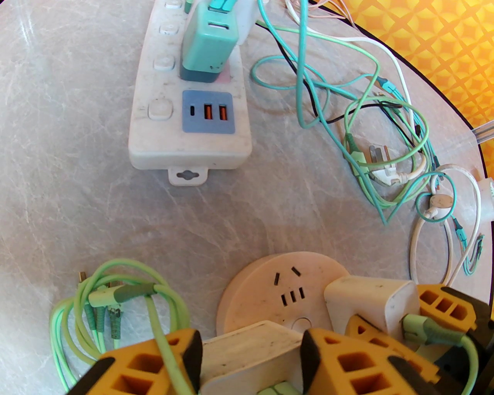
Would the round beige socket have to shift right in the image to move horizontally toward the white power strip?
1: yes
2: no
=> 2
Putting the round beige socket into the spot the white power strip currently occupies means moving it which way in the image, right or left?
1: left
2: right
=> 1
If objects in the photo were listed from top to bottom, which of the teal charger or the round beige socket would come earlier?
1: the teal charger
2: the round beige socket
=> 1
